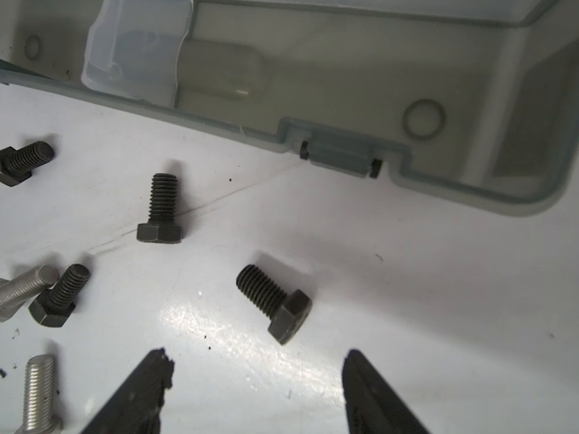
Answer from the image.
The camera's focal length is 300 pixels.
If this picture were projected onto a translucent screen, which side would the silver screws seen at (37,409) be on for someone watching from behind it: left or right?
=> Right
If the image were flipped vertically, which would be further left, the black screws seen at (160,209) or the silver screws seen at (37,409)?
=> The silver screws
